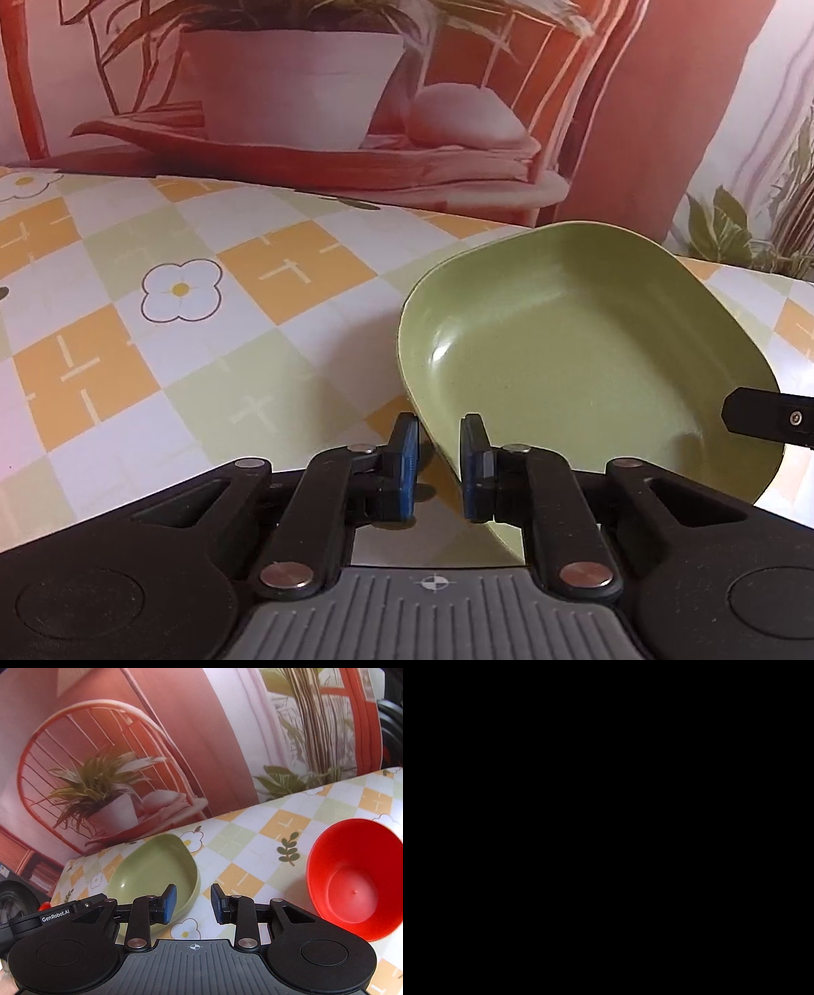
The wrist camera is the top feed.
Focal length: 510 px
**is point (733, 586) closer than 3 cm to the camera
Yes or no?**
no

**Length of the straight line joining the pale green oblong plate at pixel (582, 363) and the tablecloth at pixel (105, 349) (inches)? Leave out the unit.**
8.0

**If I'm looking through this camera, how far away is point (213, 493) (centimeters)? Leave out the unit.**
8.5

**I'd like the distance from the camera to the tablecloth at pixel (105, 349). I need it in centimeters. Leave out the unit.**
18.9

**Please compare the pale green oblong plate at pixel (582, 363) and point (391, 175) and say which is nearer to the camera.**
pale green oblong plate at pixel (582, 363)

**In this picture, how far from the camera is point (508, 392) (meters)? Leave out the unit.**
0.195

